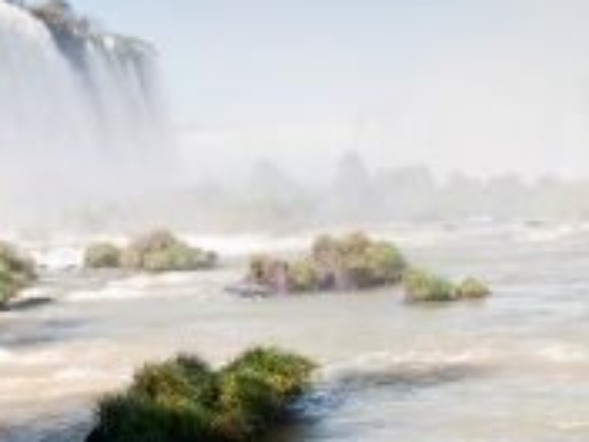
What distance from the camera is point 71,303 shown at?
3741cm

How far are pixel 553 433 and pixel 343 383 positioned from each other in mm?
5429

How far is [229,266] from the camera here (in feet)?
160

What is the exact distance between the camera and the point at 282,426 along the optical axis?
20.1m

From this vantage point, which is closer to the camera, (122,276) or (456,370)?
(456,370)

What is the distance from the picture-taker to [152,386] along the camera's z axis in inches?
762

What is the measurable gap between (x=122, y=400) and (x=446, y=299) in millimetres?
18153

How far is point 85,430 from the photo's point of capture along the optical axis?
20004 millimetres

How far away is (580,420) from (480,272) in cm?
2492

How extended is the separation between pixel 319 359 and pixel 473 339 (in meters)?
3.67

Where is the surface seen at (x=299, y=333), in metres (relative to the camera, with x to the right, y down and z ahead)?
(0.12, 2.34, 30.36)

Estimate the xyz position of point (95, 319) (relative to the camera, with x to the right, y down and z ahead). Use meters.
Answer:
(-4.56, 2.26, 33.51)

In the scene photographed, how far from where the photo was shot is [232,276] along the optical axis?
1753 inches

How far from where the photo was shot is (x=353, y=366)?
25.4m

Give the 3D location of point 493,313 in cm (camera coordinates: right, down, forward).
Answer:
(455, 209, 3295)

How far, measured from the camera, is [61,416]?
21.1 m

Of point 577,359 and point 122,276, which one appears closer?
point 577,359

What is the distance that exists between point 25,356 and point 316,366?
6710mm

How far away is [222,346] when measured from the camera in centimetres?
2835

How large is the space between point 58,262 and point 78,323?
18.7 m
